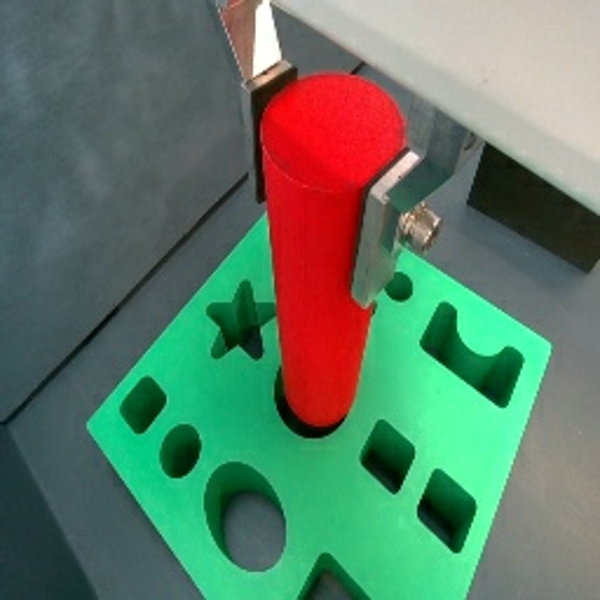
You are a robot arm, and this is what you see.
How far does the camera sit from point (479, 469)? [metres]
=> Depth: 0.219 metres.
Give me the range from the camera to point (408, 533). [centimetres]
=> The depth is 20.6 centimetres.
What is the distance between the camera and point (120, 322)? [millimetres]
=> About 347 millimetres from the camera.
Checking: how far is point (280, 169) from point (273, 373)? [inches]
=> 5.9 inches
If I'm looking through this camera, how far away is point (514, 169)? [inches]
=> Approximately 13.2 inches.
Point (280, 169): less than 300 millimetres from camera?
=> Yes.
